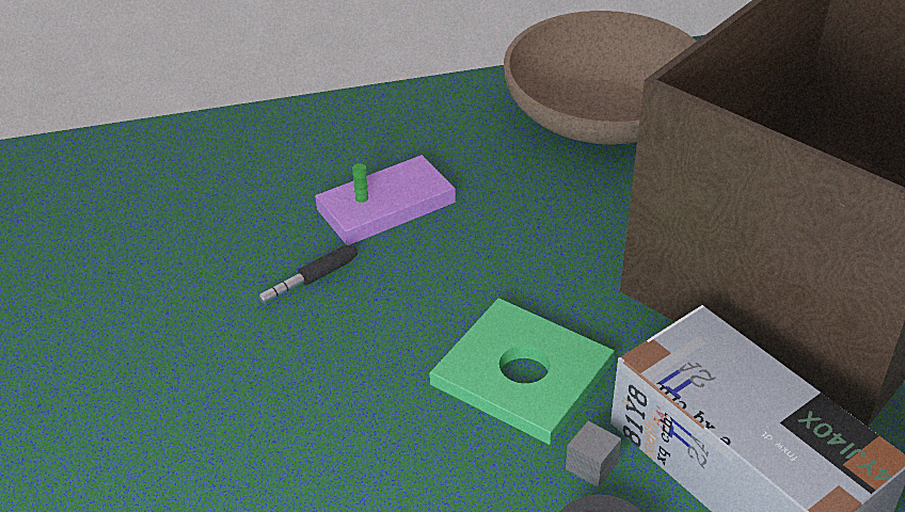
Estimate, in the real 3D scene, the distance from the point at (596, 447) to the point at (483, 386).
~0.076 m

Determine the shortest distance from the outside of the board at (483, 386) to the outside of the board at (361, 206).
~0.099 m

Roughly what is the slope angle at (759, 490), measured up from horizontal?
~90 degrees

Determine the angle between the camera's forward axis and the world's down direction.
~48 degrees

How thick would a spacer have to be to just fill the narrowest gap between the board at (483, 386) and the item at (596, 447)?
~0.015 m

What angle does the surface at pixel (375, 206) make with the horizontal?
~0 degrees

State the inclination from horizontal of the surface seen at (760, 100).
~90 degrees

